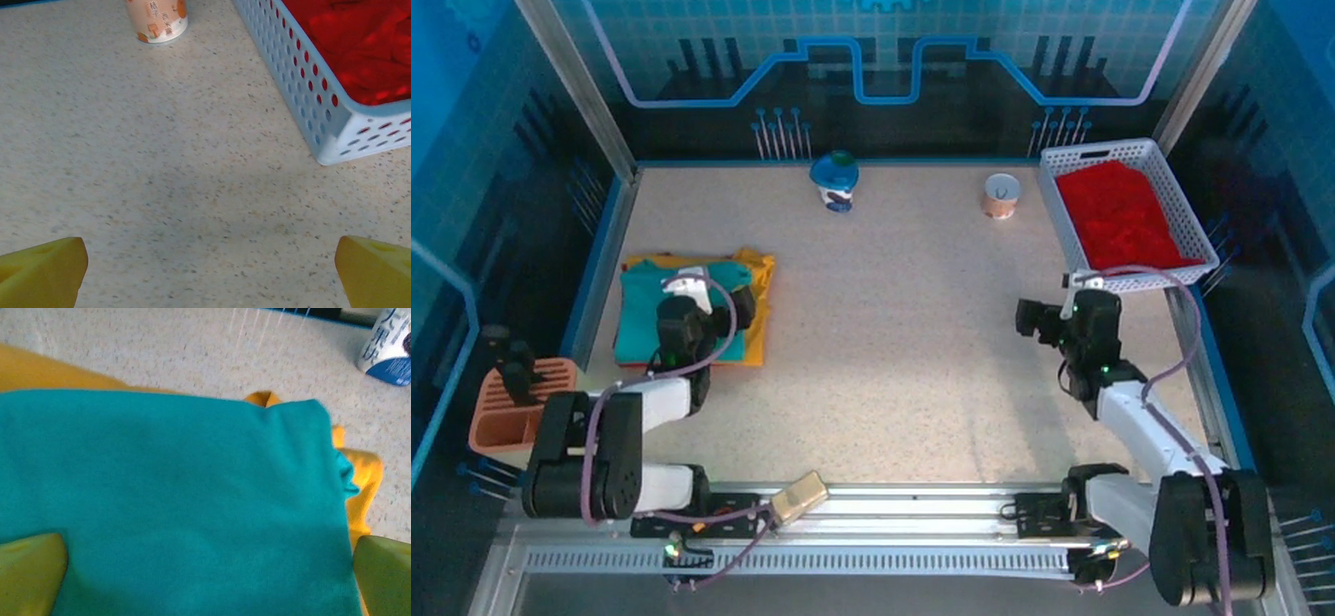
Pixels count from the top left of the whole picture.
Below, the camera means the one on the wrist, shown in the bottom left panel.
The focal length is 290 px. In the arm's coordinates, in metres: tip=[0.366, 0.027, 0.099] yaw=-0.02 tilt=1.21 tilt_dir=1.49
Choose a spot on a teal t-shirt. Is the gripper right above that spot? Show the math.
Teal t-shirt: pixel (160, 490)
Where the gripper would land: (208, 551)
Gap right in the picture ≈ -0.017 m
Gap up in the picture ≈ 0.017 m
Picture right, in the arm's axes = (cos(yaw), sin(yaw)) = (cos(-0.02), sin(-0.02)) = (1.000, -0.020)
Picture up, in the arm's axes = (-sin(yaw), cos(yaw)) = (0.020, 1.000)
Move = gap right × picture right + gap up × picture up = -0.017 × (1.000, -0.020) + 0.017 × (0.020, 1.000) = (-0.017, 0.017) m
New position = tip + move = (0.366, 0.027) + (-0.017, 0.017) = (0.349, 0.044) m
Distance to move = √((-0.017)² + 0.017²) = 0.024 m
Lined up (within 0.02 m)? 0.024 ≥ 0.02, so no
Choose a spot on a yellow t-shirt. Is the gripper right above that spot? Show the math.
Yellow t-shirt: pixel (11, 367)
Where the gripper would land: (208, 551)
Gap right in the picture ≈ -0.087 m
Gap up in the picture ≈ 0.069 m
Picture right, in the arm's axes = (cos(yaw), sin(yaw)) = (cos(-0.02), sin(-0.02)) = (1.000, -0.020)
Picture up, in the arm's axes = (-sin(yaw), cos(yaw)) = (0.020, 1.000)
Move = gap right × picture right + gap up × picture up = -0.087 × (1.000, -0.020) + 0.069 × (0.020, 1.000) = (-0.086, 0.071) m
New position = tip + move = (0.366, 0.027) + (-0.086, 0.071) = (0.280, 0.098) m
Distance to move = √((-0.086)² + 0.071²) = 0.112 m
Lined up (within 0.02 m)? 0.112 ≥ 0.02, so no
